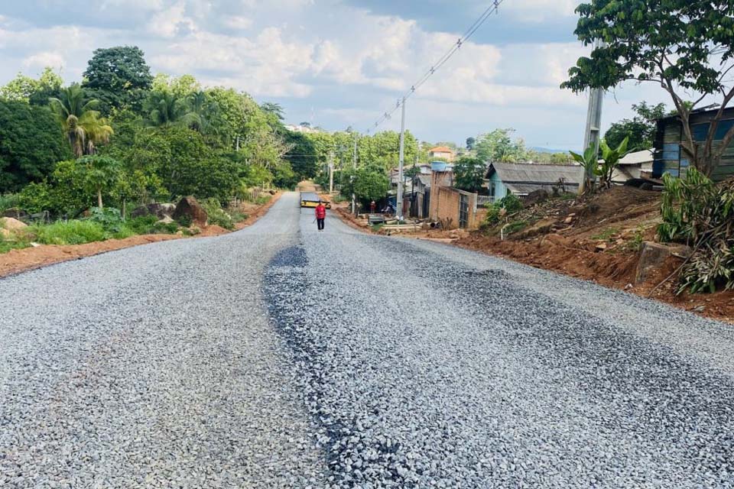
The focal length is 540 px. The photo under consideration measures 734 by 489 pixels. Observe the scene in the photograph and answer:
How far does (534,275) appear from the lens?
35.0ft

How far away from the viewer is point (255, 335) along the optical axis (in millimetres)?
5910

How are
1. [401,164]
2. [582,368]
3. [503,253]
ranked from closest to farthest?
[582,368] < [503,253] < [401,164]

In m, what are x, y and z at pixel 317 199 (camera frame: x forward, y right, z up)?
(54.16, -4.90, 4.52)

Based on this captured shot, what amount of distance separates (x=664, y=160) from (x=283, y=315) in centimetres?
1467

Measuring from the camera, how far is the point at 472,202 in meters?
27.3

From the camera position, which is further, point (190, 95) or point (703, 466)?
point (190, 95)

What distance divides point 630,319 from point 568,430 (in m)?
3.70

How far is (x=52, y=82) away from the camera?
5847 cm

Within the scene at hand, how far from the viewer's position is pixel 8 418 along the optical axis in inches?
152

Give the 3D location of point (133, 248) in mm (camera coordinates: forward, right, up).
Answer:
(14117, -6051, -109)

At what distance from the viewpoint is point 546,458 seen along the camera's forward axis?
346 centimetres

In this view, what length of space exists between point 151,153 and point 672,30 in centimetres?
2254

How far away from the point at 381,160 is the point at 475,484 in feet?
212

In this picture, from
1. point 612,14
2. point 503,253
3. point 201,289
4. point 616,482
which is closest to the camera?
point 616,482

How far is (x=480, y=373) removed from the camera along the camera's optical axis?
4902 millimetres

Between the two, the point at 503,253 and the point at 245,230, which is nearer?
the point at 503,253

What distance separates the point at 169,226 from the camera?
21.9 meters

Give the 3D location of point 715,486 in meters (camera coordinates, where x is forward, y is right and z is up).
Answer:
(3.24, 2.07, -1.44)

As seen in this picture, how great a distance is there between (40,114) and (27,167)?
3.91 m

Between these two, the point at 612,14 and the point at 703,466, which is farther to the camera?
the point at 612,14

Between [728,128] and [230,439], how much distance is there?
51.3ft

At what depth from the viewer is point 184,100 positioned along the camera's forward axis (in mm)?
43438
